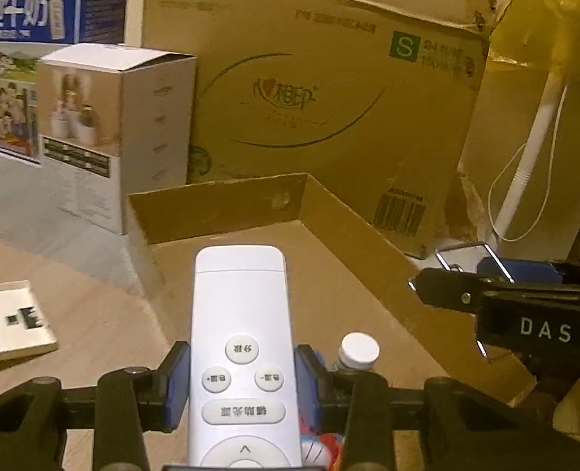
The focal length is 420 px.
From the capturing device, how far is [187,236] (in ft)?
1.426

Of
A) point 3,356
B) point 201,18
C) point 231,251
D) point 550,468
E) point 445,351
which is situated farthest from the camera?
point 201,18

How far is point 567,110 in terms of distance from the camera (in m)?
0.841

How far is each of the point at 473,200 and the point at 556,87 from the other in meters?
0.345

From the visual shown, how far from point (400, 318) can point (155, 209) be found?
260 millimetres

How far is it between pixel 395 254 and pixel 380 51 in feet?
0.671

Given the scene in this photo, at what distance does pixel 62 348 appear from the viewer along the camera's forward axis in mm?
288

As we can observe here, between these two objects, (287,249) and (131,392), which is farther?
(287,249)

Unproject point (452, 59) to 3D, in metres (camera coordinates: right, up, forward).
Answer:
(0.168, 0.178, 0.380)

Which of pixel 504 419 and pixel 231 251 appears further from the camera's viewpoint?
pixel 231 251

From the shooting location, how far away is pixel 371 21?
1.256ft

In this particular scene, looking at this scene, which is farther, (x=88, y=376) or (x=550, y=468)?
(x=88, y=376)

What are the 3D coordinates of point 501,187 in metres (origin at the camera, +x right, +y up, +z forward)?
(0.504, 0.115, 0.906)

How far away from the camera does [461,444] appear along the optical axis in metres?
0.065

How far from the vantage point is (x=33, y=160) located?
0.527m

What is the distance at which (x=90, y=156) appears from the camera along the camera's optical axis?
0.393m

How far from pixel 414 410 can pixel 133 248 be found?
0.336 meters

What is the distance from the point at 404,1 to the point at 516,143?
63.5 centimetres

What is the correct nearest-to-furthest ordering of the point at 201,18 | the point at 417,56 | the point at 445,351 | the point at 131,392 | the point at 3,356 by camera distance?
1. the point at 131,392
2. the point at 3,356
3. the point at 445,351
4. the point at 417,56
5. the point at 201,18

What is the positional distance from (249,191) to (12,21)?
0.408m

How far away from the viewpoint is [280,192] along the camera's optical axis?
18.78 inches

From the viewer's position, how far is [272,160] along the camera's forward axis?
48.9 centimetres

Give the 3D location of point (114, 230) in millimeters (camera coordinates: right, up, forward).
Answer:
(-189, 6, 428)
